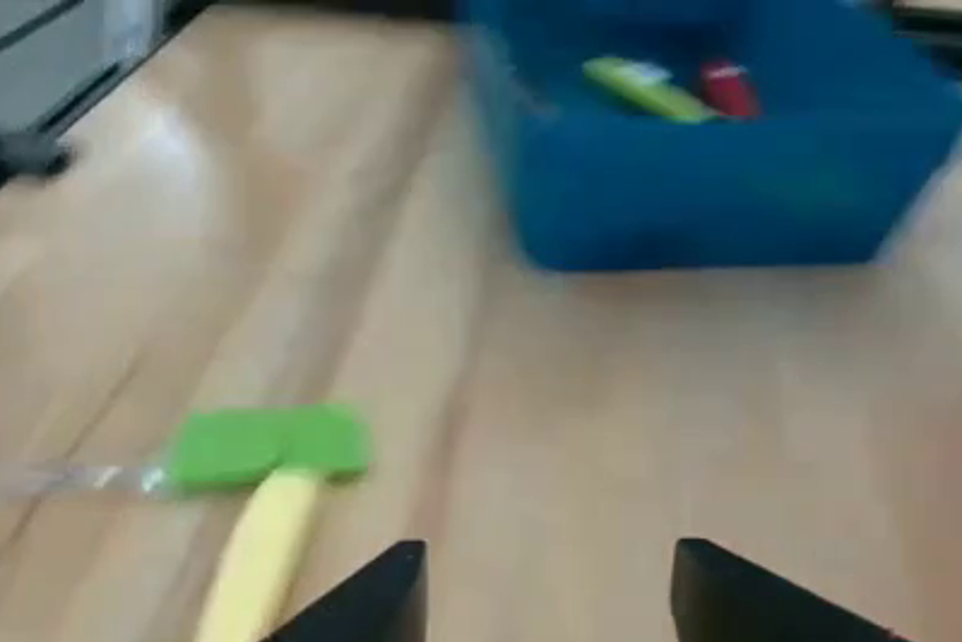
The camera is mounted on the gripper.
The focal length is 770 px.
Q1. Relative to the gripper, how far over to the left or right is the cream handle near (248, 566)?
A1. 7.2 cm to the left

Q2. The cream handle near (248, 566): how far above or below the gripper axis, as the wrist camera sees it?
A2. 5.2 cm down

Q3. I need the approach-axis distance from the fingertips to the cream handle near (248, 566).
A3. 8.8 cm

